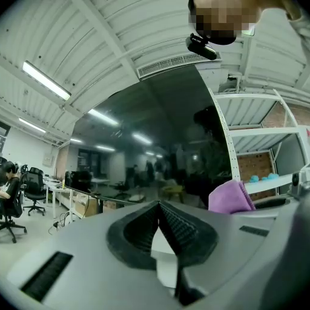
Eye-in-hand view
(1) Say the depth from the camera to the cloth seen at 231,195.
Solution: Roughly 9.9 cm from the viewpoint.
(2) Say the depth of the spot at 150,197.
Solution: Roughly 32.3 cm from the viewpoint.
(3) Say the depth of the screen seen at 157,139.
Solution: Roughly 35.9 cm from the viewpoint.
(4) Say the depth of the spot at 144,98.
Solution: Roughly 43.6 cm from the viewpoint.
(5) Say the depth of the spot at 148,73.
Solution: Roughly 89.8 cm from the viewpoint.
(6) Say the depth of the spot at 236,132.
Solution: Roughly 56.9 cm from the viewpoint.
